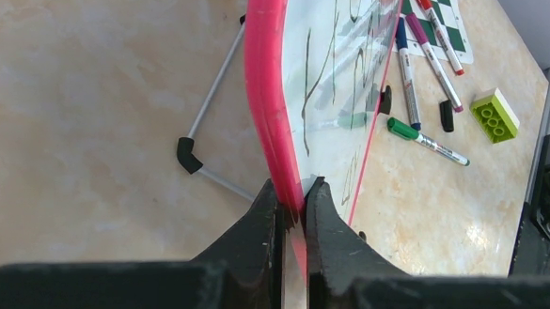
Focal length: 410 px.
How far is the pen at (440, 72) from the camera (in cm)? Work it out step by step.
Actual span ≈ 14.0 cm
Edge pixels: (408, 14), (461, 110)
Span in pixels = √((461 - 408)² + (110 - 14)²) = 110 px
Distance = focal length × actual span / span in pixels = 410 × 14.0 / 110 = 52.2 cm
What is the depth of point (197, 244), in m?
0.270
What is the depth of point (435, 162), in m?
0.469
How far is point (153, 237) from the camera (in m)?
0.254
